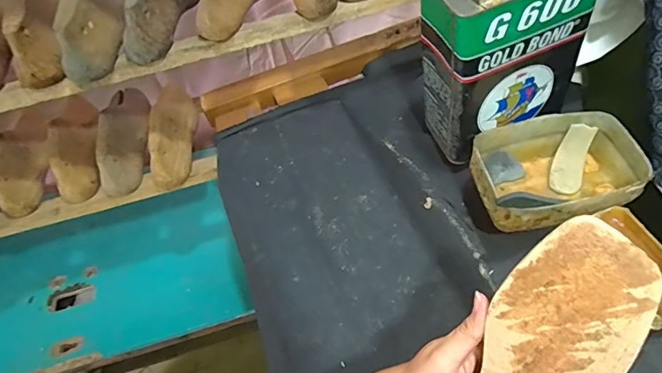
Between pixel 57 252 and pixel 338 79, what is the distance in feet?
2.189

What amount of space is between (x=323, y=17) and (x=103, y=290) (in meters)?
0.669

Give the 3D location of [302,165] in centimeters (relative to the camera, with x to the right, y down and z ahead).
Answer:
(-4.1, -3.0, 66.0)

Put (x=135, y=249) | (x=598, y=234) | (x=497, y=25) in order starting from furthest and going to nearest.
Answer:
(x=135, y=249) → (x=497, y=25) → (x=598, y=234)

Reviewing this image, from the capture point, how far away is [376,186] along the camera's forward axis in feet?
2.011

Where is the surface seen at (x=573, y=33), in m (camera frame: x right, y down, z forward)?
(0.266, -0.167, 0.491)

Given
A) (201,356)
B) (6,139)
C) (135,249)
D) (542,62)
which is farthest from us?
(201,356)

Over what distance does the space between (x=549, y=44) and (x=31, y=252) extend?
3.264ft

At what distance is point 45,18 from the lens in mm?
517

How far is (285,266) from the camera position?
557mm

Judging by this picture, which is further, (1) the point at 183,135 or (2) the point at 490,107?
(1) the point at 183,135

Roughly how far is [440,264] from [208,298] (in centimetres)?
49.0

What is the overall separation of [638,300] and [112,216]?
37.81 inches

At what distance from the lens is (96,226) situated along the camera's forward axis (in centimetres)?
96.4

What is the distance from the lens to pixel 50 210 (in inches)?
27.04

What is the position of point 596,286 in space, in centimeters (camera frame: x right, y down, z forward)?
(15.5, 5.9, 25.7)

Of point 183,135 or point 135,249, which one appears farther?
point 135,249

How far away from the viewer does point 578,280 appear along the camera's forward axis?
260mm

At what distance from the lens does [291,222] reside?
1.954 ft

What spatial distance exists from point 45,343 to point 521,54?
89.2 cm

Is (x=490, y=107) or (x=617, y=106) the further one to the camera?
(x=617, y=106)

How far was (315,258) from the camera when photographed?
562mm

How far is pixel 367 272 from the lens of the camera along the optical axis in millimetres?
539
